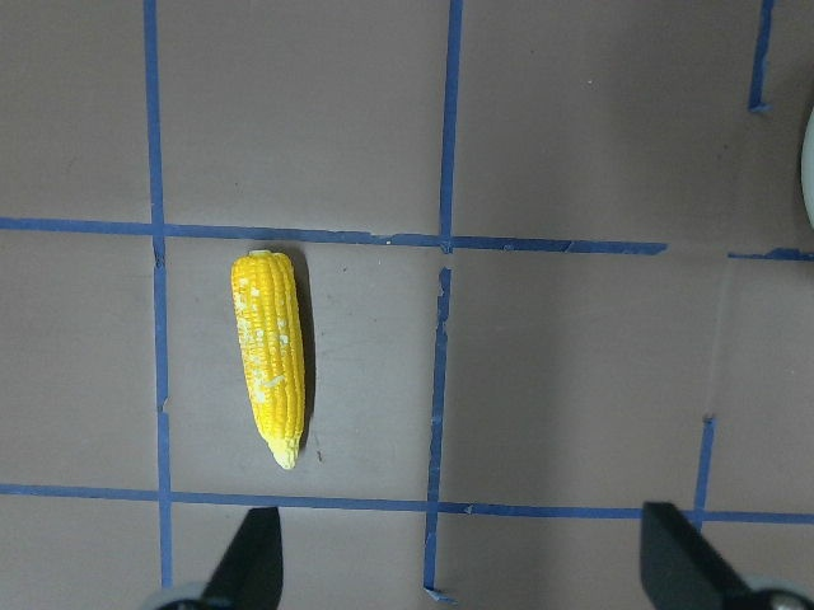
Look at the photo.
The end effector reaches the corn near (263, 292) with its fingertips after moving 126 mm to the left, 36 mm up and 292 mm forward.
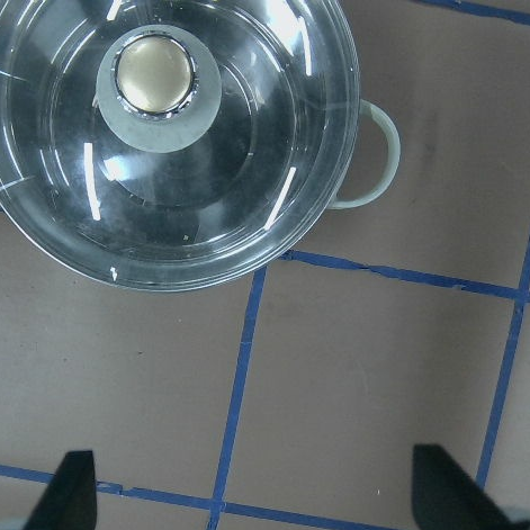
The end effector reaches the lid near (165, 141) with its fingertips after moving 37 mm to the left, 113 mm up and 137 mm forward.
